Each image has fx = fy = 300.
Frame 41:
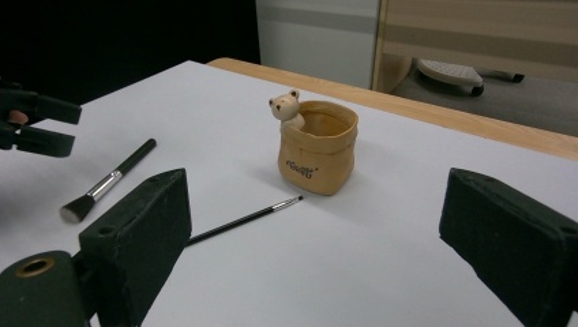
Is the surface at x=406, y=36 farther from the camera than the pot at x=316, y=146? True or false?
True
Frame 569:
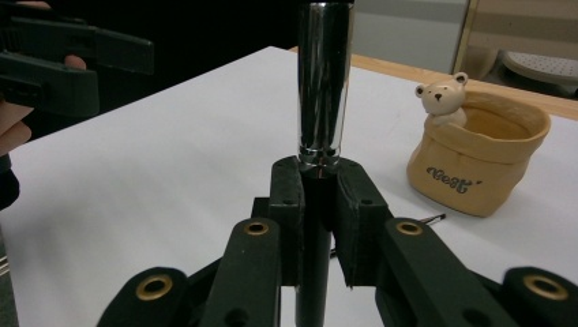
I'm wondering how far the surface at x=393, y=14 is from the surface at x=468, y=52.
0.384 m
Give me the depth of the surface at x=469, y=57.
1.386 m
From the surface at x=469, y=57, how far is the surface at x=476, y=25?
0.187 m
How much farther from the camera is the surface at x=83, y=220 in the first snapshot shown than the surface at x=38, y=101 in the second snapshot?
0.170 m
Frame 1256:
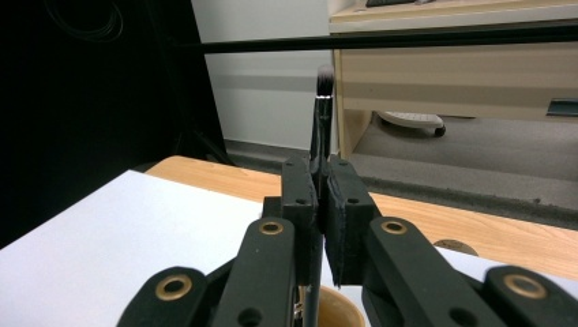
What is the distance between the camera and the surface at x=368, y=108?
1.409 m
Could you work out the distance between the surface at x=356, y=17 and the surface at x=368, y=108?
0.429 m
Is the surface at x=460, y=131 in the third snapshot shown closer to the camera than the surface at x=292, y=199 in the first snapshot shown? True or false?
False
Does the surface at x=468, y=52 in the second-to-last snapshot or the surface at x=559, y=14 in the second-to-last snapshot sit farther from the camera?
The surface at x=468, y=52 in the second-to-last snapshot
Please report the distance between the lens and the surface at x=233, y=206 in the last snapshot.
0.428 m
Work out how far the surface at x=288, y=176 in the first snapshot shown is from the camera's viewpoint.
0.322 m
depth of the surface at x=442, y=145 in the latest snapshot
1.678 m
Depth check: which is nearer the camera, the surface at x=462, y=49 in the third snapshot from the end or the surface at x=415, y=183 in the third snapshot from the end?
The surface at x=415, y=183 in the third snapshot from the end
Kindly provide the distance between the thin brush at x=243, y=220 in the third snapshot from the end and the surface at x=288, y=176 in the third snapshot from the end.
0.067 m
